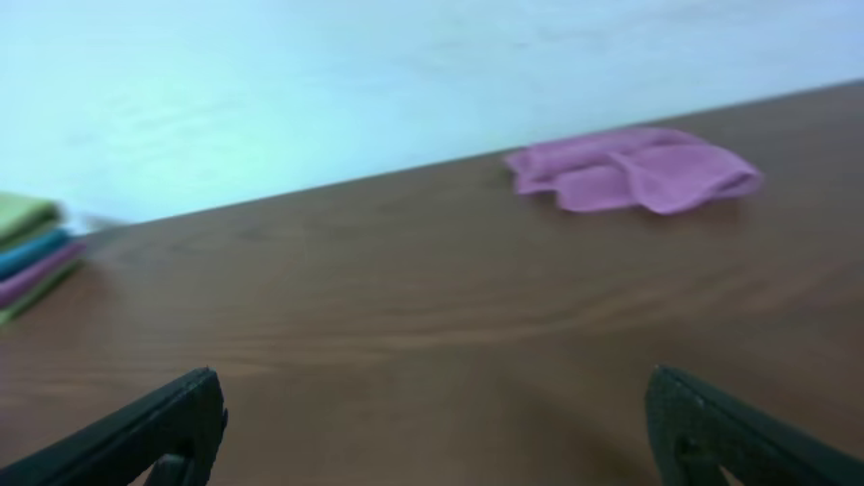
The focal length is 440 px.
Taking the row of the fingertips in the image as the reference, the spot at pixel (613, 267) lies above it.
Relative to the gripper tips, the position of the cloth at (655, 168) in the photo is higher.
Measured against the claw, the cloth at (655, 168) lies right.
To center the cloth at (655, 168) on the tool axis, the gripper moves 21.5 cm right and 3.8 cm down.
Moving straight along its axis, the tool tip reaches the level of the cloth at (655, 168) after 33.8 cm.
